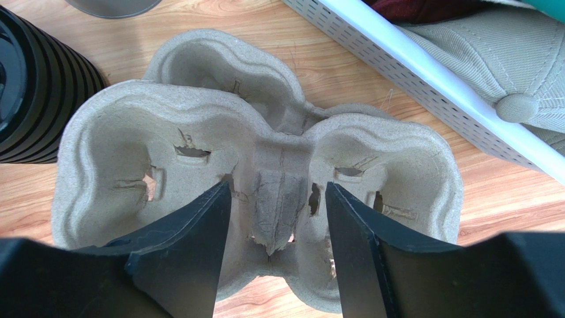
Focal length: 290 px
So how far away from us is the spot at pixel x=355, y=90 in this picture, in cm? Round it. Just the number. 26
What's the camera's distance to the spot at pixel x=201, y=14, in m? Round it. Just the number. 0.24
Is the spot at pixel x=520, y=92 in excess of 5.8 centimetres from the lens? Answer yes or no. Yes.
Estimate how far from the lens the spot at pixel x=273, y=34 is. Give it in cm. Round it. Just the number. 25
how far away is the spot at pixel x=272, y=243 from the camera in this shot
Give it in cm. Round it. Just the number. 14
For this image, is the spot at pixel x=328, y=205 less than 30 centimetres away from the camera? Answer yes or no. Yes.
